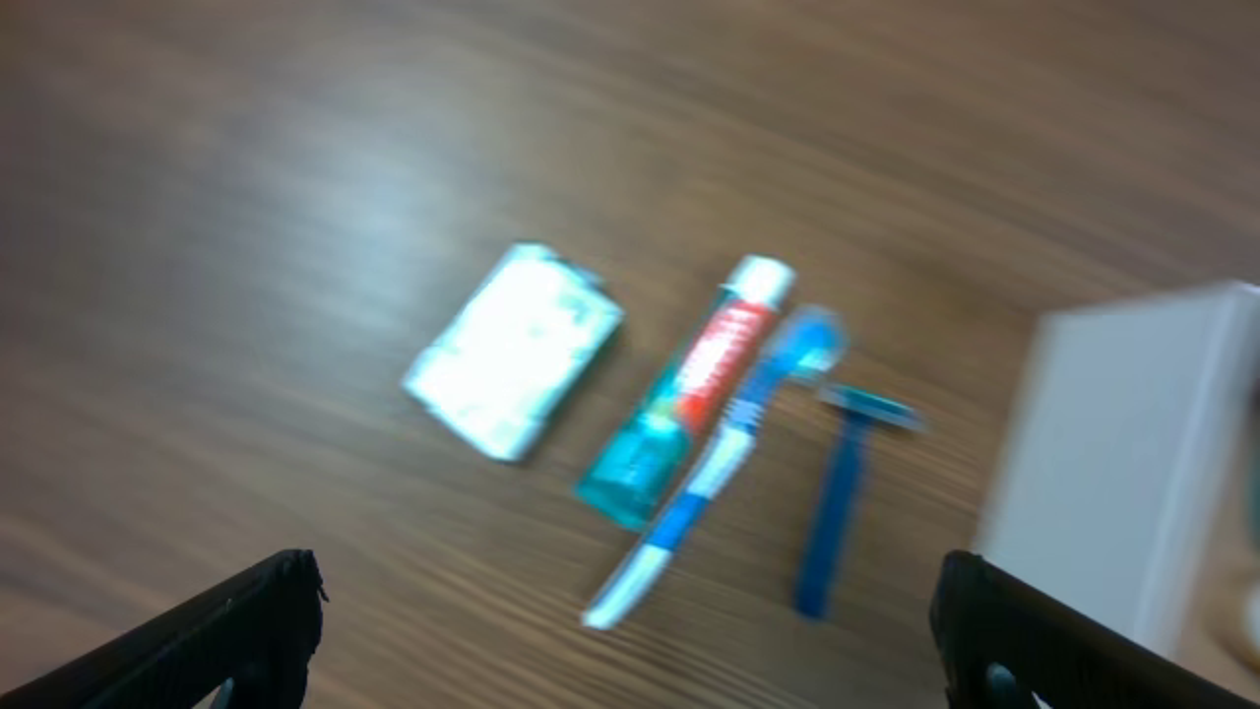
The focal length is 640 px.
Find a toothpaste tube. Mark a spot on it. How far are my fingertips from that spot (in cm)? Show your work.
Where the fingertips would meet: pixel (625, 582), depth ≈ 9.5 cm
Toothpaste tube: pixel (623, 483), depth ≈ 30.2 cm
Forward = object depth - fingertip depth = 30.2 - 9.5 = 20.7 cm
Right of the fingertips ≈ -0.3 cm
Down from the fingertips ≈ 2.6 cm
Total distance = √(forward² + right² + down²) = √(20.7² + (-0.3)² + 2.6²) = 20.9 cm
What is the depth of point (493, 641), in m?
0.302
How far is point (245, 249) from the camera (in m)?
0.305
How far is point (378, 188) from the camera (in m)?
0.313
